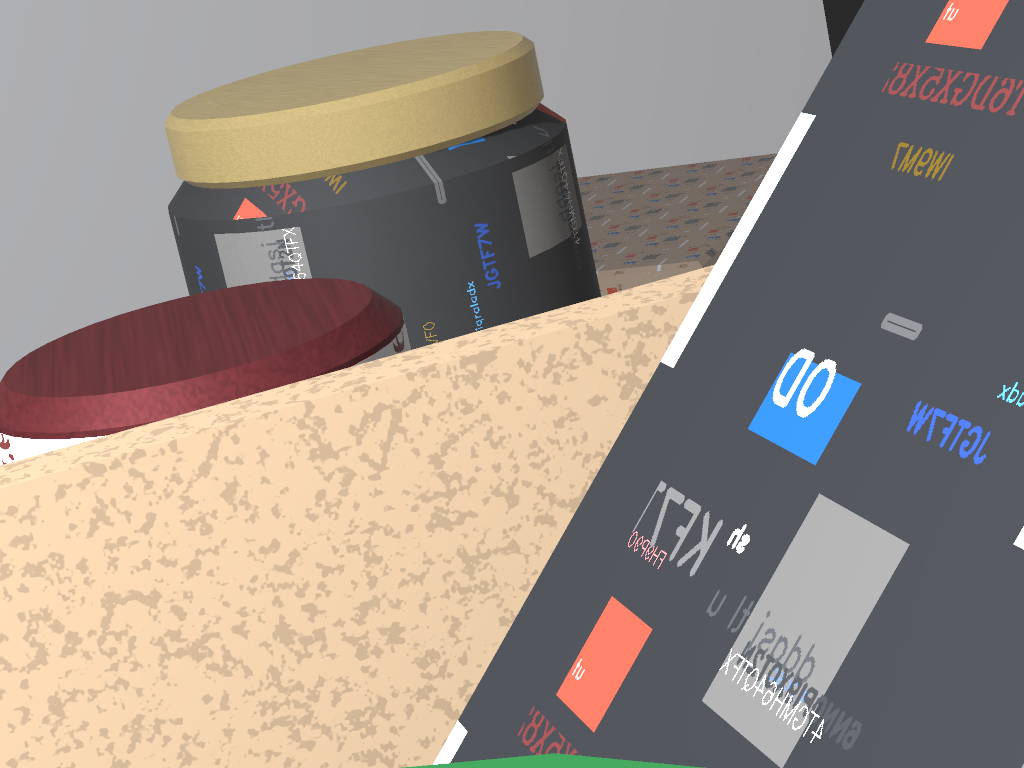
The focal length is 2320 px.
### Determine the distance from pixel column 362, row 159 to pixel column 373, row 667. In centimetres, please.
17

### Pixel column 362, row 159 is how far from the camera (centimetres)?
47

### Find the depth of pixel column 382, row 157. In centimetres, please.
47

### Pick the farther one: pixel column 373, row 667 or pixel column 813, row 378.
pixel column 373, row 667

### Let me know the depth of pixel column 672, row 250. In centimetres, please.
183

